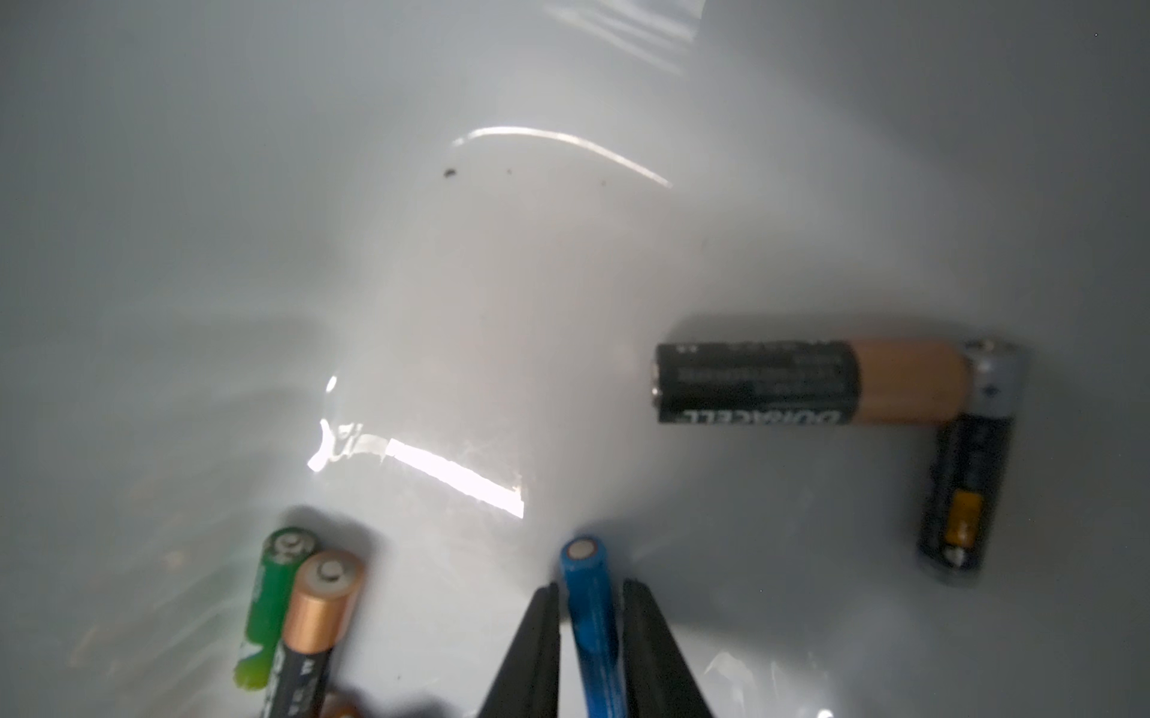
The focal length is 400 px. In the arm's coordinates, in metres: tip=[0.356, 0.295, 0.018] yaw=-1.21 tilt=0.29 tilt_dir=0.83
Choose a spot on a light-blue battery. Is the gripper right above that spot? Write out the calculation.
Light-blue battery: pixel (584, 554)
Spot straight below the gripper: (578, 597)
Offset right in the image ≈ 0.001 m
Offset up in the image ≈ 0.012 m
Image right, in the arm's axes = (cos(yaw), sin(yaw)) = (cos(-1.21), sin(-1.21)) = (0.353, -0.936)
Image up, in the arm's axes = (-sin(yaw), cos(yaw)) = (0.936, 0.353)
Move = offset right × image right + offset up × image up = 0.001 × (0.353, -0.936) + 0.012 × (0.936, 0.353) = (0.012, 0.003) m
Goal = tip + move = (0.356, 0.295) + (0.012, 0.003) = (0.368, 0.298) m
Distance to move = √(0.012² + 0.003²) = 0.012 m
Lined up (within 0.02 m)? 0.012 < 0.02, so yes
